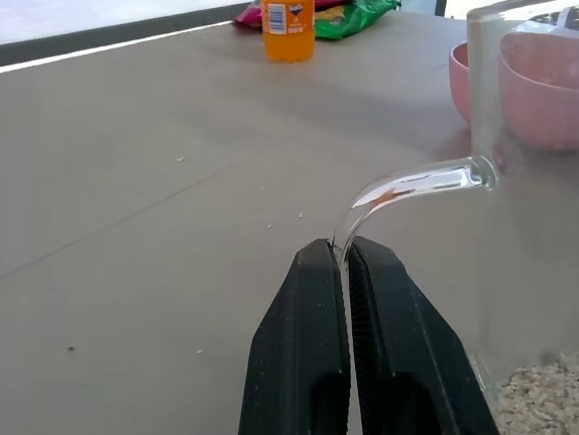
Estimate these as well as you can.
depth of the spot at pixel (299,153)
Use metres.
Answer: I'd say 0.292 metres.
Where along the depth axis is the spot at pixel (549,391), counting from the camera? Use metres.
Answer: Around 0.134 metres.
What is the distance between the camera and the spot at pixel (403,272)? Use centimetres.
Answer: Around 7.7 centimetres.
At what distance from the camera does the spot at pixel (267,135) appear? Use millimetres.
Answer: It's about 319 millimetres away.
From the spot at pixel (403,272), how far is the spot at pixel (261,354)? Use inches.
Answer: About 1.3 inches, straight-line.
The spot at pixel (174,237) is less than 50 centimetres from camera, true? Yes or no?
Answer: Yes
